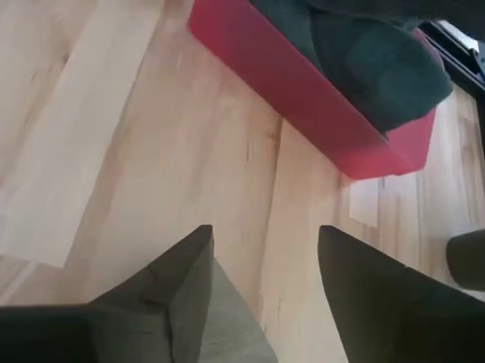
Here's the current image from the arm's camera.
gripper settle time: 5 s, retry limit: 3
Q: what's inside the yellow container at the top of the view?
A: container's red, with dark green cloth-like material inside
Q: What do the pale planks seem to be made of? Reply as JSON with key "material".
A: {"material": "wood"}
Q: What movement along the gripper's own three axes takes its tips to the bin at column 322, row 111? A rough figure will do.
A: right: 2 in, up: 1 in and forward: 8 in
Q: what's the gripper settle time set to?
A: The gripper settle time is set to 5 s.
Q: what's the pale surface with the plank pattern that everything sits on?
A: a wooden tabletop or floor
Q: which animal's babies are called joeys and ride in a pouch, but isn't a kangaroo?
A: A wallaby is one, since its joeys also ride in a pouch.
